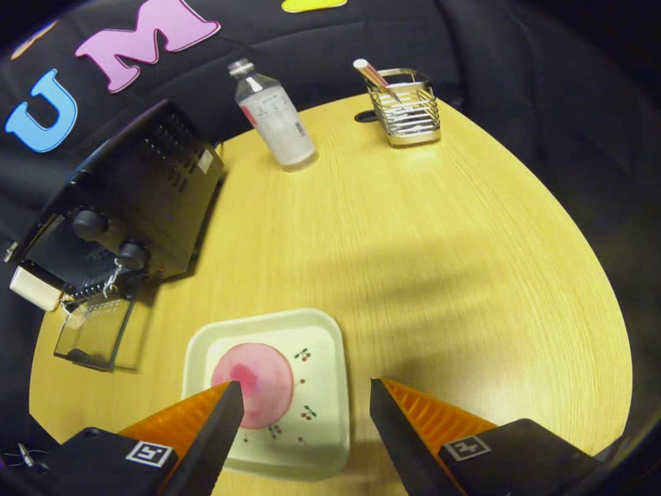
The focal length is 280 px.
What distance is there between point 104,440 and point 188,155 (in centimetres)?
40.1

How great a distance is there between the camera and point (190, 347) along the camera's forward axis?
0.750ft

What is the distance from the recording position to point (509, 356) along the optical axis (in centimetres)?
14.7

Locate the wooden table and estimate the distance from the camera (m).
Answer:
[429, 265], 0.216 m

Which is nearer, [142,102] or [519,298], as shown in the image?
[519,298]

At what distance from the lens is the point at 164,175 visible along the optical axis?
0.946 feet

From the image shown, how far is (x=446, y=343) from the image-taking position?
17.2cm

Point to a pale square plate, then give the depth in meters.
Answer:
[311, 358], 0.199 meters

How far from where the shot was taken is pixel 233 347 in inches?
8.98

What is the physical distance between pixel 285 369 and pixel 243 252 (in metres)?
0.165

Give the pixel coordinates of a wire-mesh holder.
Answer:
(405, 107)

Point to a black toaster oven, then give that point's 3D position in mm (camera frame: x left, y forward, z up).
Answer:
(134, 202), at (203, 235, 63)

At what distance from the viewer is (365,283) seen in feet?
0.745

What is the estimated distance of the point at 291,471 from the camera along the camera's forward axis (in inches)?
5.40

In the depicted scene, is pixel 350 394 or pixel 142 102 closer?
pixel 350 394

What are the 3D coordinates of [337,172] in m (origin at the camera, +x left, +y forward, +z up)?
(-0.011, 0.338, 0.110)

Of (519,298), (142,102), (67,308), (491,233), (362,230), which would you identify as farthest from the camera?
(142,102)

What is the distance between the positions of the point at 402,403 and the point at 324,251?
182 mm

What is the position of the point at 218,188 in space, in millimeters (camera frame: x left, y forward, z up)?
(186, 433, 120)

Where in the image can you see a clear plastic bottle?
(273, 118)

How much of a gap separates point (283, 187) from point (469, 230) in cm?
24.0

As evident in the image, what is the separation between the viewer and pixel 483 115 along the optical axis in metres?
0.601
